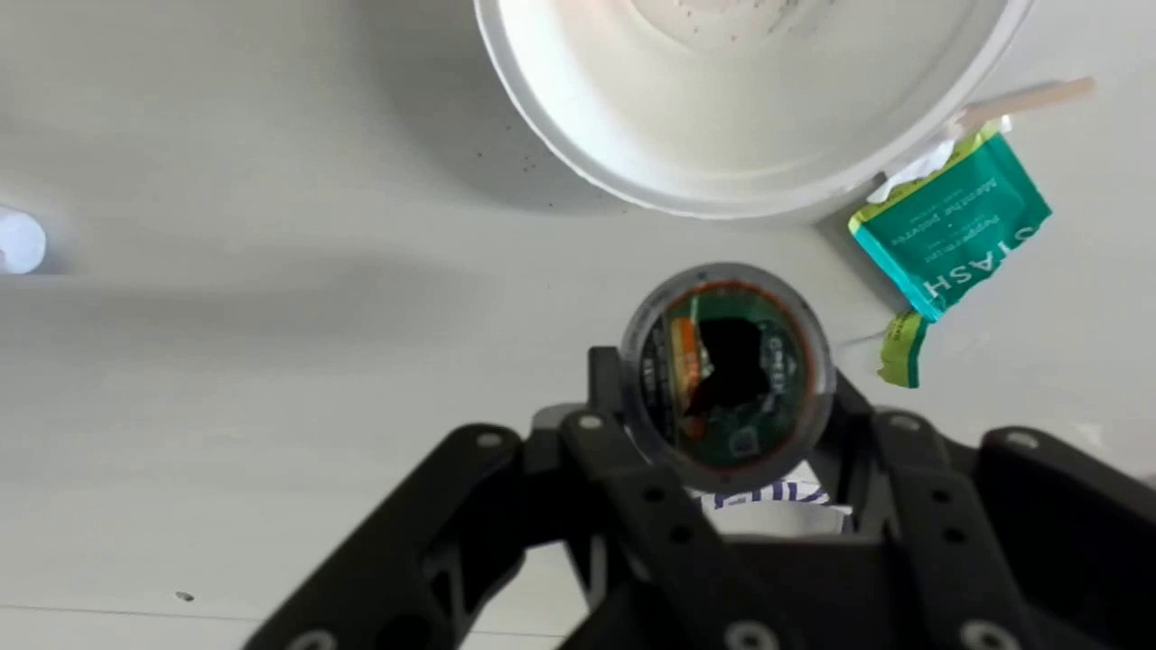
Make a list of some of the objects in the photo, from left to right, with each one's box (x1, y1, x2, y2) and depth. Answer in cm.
- white cylindrical object: [0, 208, 47, 274], 28.8 cm
- white bowl: [475, 0, 1034, 218], 24.0 cm
- green tea packet: [848, 125, 1051, 322], 27.8 cm

